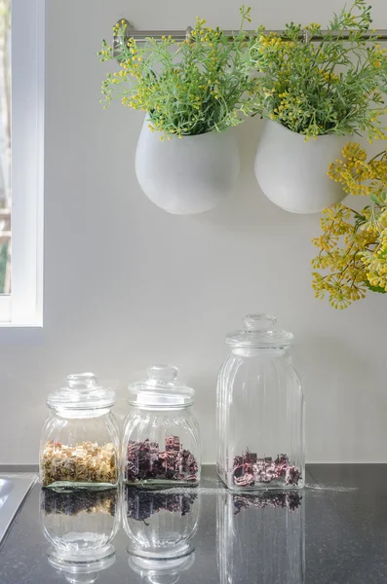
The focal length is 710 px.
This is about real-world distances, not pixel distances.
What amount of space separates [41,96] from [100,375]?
0.58 metres

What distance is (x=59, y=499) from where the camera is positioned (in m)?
1.23

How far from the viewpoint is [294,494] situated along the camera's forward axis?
1273 millimetres

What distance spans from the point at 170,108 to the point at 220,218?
284mm

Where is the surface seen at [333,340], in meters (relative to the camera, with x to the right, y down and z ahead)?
(0.29, 0.10, 1.45)

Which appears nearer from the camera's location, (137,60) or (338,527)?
(338,527)

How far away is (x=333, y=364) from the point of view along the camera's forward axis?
1451 millimetres

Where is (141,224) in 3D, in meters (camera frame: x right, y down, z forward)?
(-0.10, -0.14, 1.42)

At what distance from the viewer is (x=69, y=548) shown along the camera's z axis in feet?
3.35

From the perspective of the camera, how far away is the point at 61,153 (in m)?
1.41

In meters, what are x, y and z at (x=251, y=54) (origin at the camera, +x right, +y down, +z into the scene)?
(0.10, -0.41, 1.21)

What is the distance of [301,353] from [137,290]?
0.36 meters

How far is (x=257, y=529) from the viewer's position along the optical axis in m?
1.11

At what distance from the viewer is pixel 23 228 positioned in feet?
4.87

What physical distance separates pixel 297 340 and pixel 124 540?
57 centimetres

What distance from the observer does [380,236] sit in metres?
1.10

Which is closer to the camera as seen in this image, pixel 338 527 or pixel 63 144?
pixel 338 527

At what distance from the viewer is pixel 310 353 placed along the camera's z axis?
4.76ft

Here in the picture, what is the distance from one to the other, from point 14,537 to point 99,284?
54 cm

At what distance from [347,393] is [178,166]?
59 centimetres
